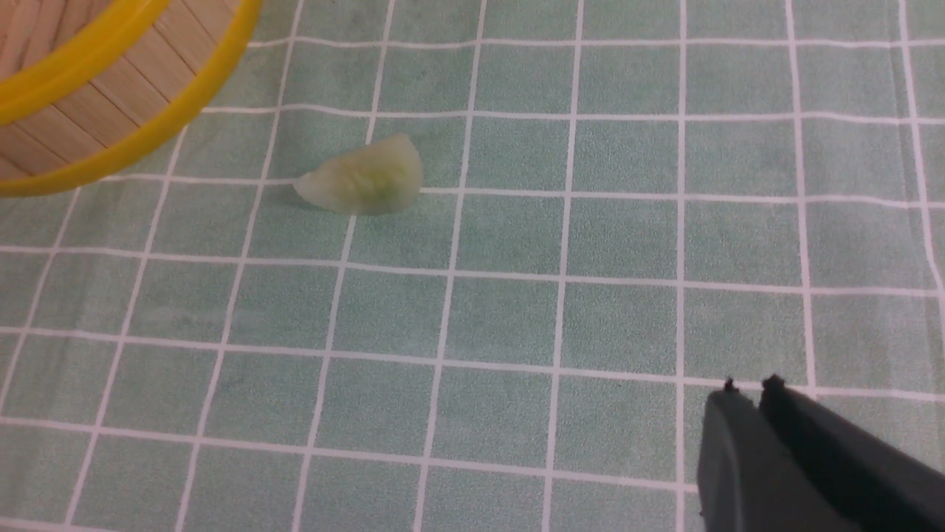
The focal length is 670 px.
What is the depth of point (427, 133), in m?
0.321
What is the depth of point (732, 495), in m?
0.083
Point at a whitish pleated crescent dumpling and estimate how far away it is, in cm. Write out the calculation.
Pixel: (365, 182)
Opposite edges: (349, 152), (372, 214)
Size in pixels = sqrt((372 - 349)**2 + (214 - 152)**2) = 66 px
Actual size ~ 3.0 cm
Depth = focal length * actual size / size in pixels = 670 * 3.0 / 66 = 30.5 cm
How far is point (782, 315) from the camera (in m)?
0.268
